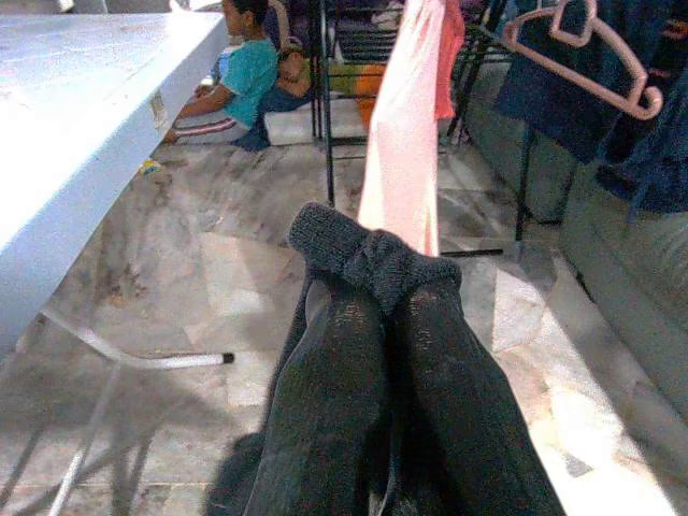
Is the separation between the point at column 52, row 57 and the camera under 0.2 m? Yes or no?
No

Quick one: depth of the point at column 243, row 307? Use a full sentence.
The point at column 243, row 307 has a depth from the camera of 1.094 m.

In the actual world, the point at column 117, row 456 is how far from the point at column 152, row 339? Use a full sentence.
A straight line from the point at column 117, row 456 to the point at column 152, row 339 would be 0.273 m long.

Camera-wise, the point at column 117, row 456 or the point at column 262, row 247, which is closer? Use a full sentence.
Of the point at column 262, row 247 and the point at column 117, row 456, the one nearer the lens is the point at column 117, row 456.

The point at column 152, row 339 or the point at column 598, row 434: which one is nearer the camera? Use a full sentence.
Of the point at column 152, row 339 and the point at column 598, row 434, the lower depth value goes to the point at column 598, row 434.

